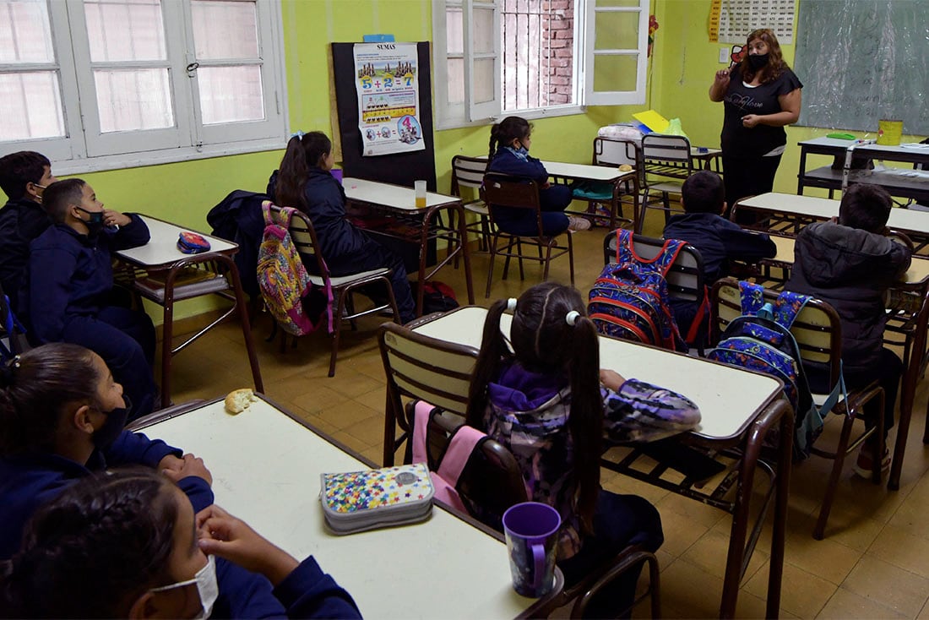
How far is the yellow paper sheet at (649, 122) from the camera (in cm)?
648.8
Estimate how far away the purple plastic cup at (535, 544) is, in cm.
108.1
